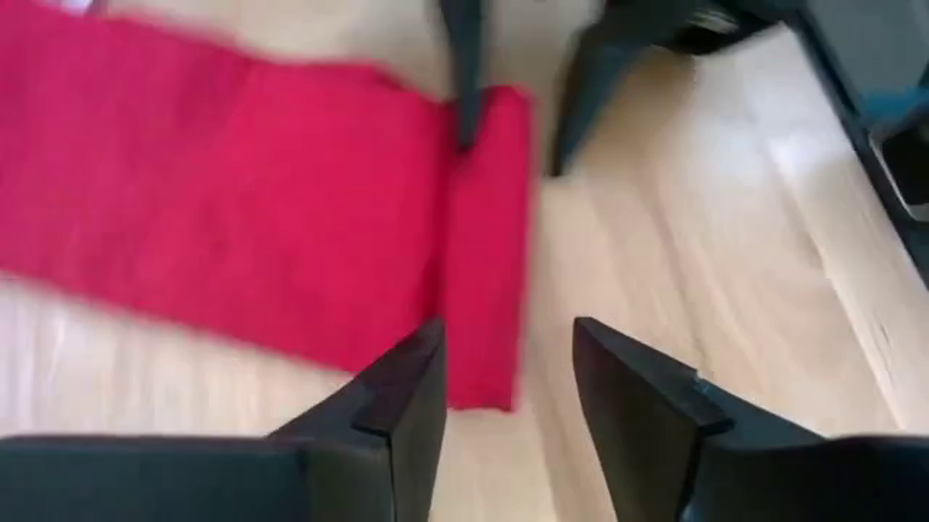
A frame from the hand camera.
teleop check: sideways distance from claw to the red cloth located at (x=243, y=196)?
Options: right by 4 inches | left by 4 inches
left by 4 inches
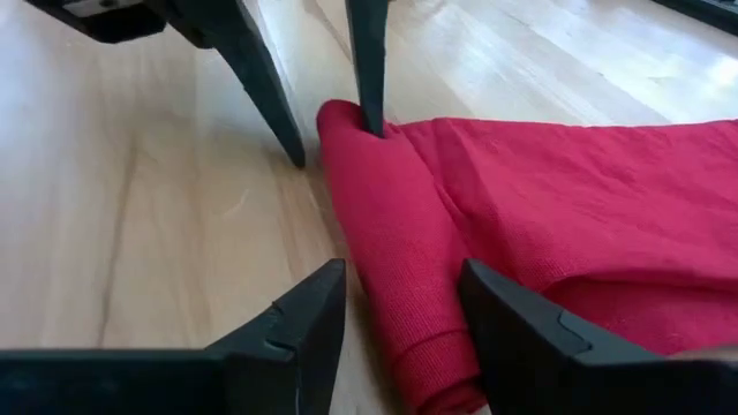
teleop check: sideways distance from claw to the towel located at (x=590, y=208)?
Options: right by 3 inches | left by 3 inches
right by 3 inches
